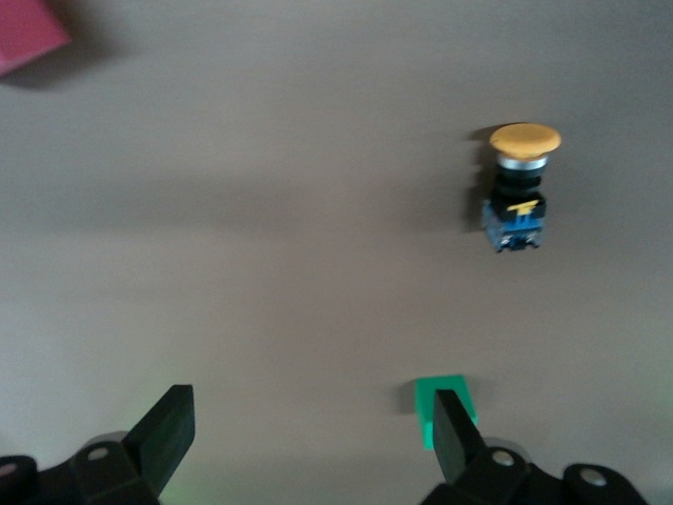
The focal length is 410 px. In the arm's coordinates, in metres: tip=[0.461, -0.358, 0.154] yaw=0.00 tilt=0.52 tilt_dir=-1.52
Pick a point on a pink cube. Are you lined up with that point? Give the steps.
Pink cube: pixel (32, 32)
Going straight down, the gripper lands at: (317, 215)
Offset right in the image ≈ -0.127 m
Offset up in the image ≈ 0.126 m
Image right, in the arm's axes = (cos(yaw), sin(yaw)) = (cos(0.00), sin(0.00)) = (1.000, 0.000)
Image up, in the arm's axes = (-sin(yaw), cos(yaw)) = (0.000, 1.000)
Move = offset right × image right + offset up × image up = -0.127 × (1.000, 0.000) + 0.126 × (0.000, 1.000) = (-0.127, 0.126) m
New position = tip + move = (0.461, -0.358) + (-0.127, 0.126) = (0.334, -0.232) m
Distance to move = √((-0.127)² + 0.126²) = 0.179 m
Lined up (within 0.02 m)? 0.179 ≥ 0.02, so no
